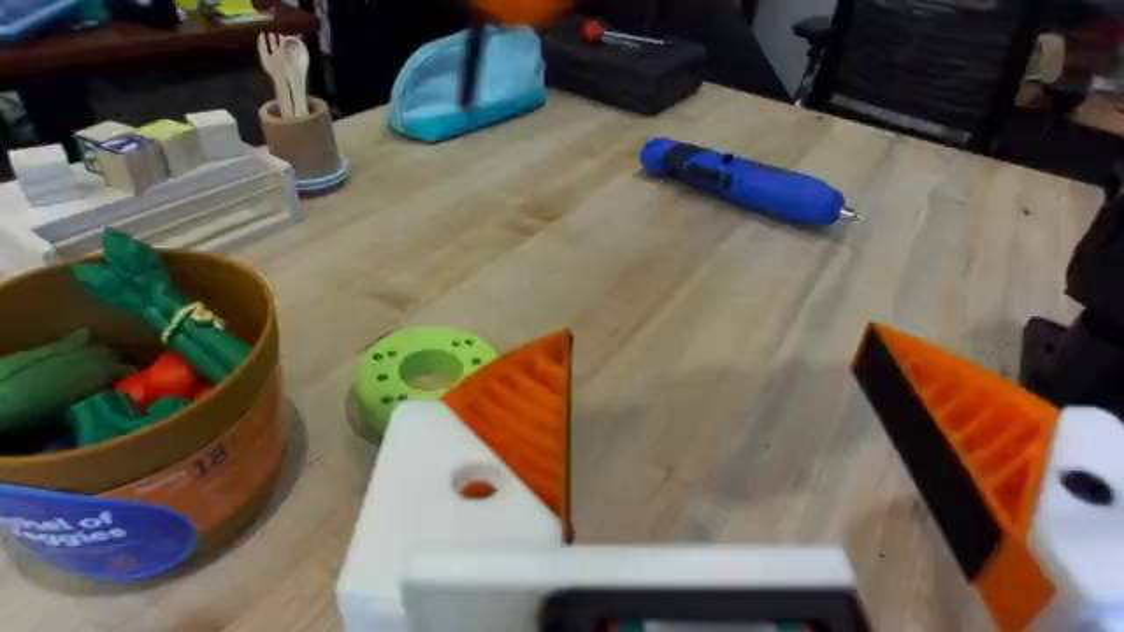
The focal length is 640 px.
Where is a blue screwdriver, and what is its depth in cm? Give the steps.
Position in the image: (747, 181)
Opposite edges: (640, 156), (855, 215)
Size in pixels = sqrt((855 - 640)^2 + (215 - 156)^2) = 223 px
True size ≈ 22.0 cm
Distance from the camera = focal length * true size / size in pixels = 640 * 22.0 / 223 = 63.1 cm
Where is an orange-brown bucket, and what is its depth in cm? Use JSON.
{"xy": [209, 446], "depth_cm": 25.9}
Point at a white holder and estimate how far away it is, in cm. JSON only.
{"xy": [190, 208], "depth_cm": 48.0}
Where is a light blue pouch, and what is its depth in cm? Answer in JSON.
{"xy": [506, 78], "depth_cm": 74.5}
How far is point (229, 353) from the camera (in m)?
0.295
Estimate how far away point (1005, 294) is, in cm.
55.1
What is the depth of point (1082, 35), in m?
1.398
